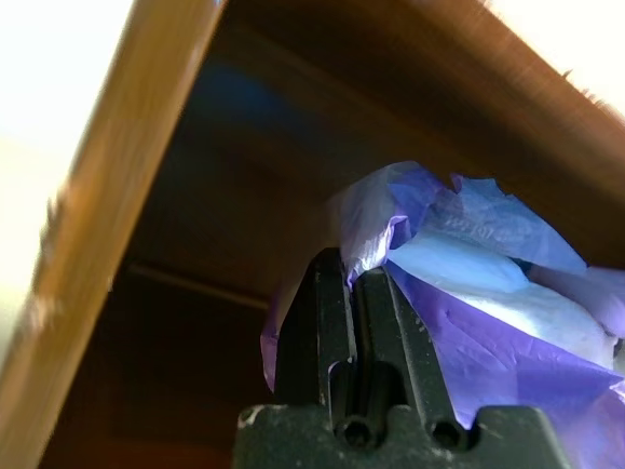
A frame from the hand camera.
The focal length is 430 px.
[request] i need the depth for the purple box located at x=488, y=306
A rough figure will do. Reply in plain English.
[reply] 12 centimetres from the camera.
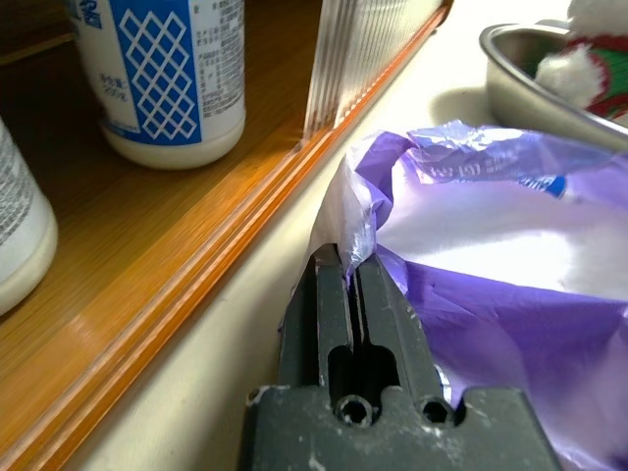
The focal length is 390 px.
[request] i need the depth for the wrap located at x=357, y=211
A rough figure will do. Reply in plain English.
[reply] 9 centimetres from the camera.
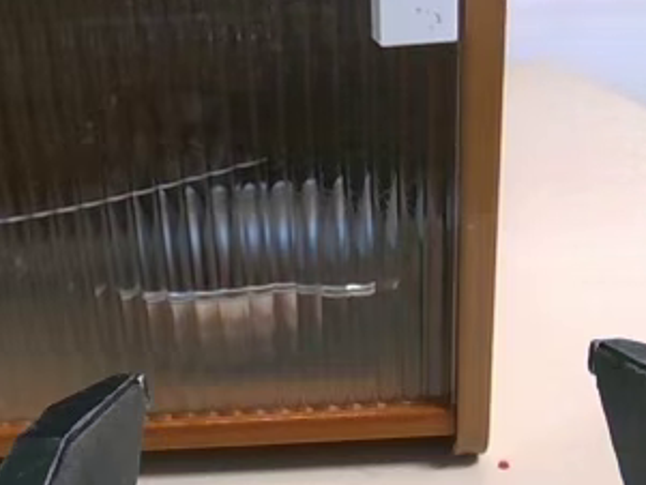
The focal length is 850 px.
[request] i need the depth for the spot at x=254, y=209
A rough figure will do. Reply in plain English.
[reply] 23 centimetres from the camera.
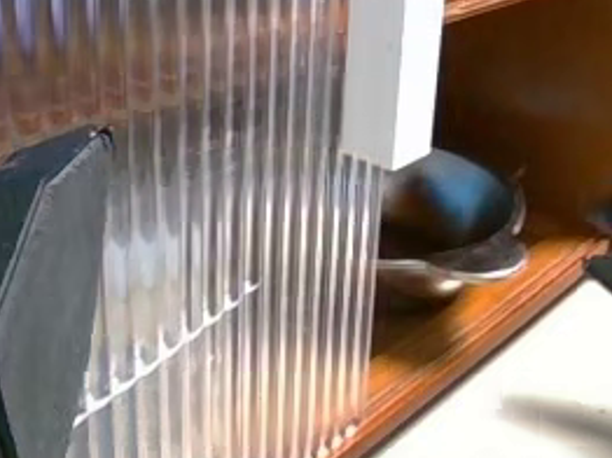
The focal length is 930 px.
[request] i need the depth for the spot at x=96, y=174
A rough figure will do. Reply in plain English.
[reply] 10 centimetres from the camera.
